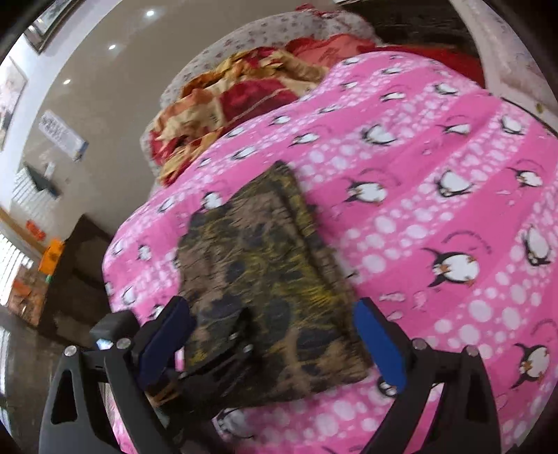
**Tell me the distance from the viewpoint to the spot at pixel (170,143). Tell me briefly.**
Maybe 625 mm.

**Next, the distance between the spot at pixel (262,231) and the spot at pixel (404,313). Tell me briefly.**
They're about 173 mm apart.

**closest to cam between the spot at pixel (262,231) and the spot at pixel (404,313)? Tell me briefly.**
It looks like the spot at pixel (404,313) is nearer.

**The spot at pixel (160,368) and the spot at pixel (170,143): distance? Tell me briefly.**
~735 mm

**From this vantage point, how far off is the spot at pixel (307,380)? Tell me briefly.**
Looks like 136 mm.

